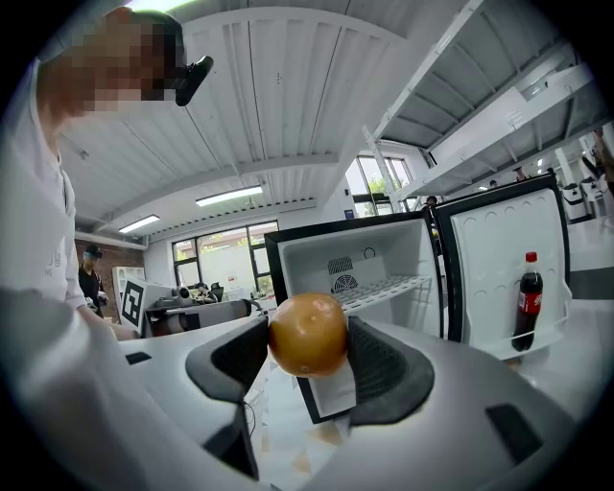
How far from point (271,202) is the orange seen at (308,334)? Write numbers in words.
Three hundred ninety-three centimetres

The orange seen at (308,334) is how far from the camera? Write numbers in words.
Eight centimetres

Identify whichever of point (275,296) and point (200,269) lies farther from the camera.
Point (200,269)

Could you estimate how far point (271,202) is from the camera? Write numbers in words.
Three hundred seventy centimetres

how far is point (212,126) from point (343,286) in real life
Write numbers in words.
Two hundred seven centimetres

